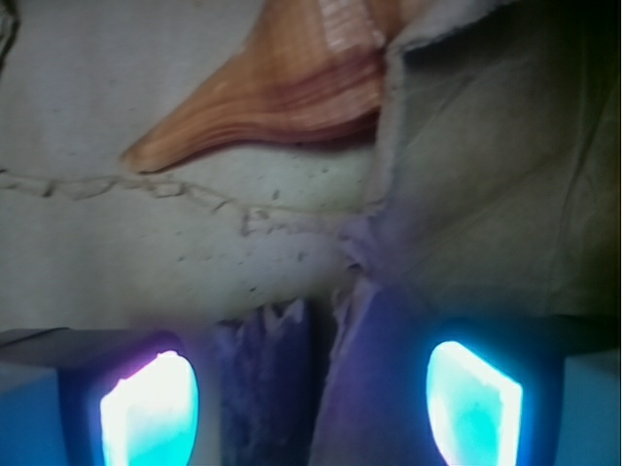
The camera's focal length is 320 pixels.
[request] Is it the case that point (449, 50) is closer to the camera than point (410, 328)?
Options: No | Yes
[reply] Yes
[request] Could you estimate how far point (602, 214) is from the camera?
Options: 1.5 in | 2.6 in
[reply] 2.6 in
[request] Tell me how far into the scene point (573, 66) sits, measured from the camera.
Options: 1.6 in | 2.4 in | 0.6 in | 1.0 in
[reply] 2.4 in
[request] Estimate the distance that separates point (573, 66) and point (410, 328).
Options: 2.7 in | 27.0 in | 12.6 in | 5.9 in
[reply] 2.7 in
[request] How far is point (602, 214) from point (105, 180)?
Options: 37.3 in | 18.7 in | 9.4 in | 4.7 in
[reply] 4.7 in
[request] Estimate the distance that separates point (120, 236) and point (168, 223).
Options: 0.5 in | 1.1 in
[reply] 0.5 in
